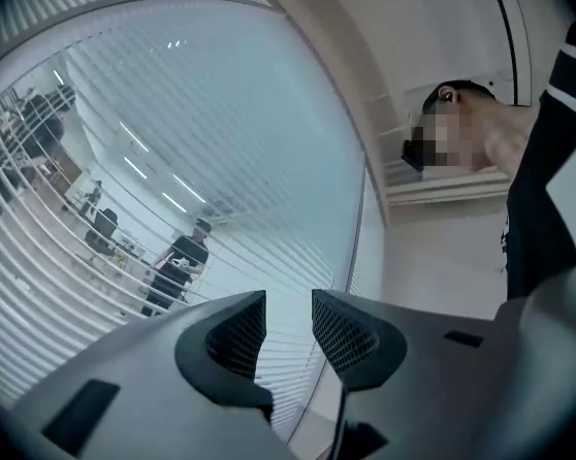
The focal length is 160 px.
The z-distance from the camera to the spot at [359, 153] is 97 centimeters.
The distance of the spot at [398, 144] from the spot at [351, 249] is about 194 centimeters.
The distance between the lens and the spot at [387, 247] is 183 centimeters.
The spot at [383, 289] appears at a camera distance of 160 centimeters.
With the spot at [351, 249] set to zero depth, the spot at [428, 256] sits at 77 centimeters.
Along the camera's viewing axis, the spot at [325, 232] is 52 centimeters out.
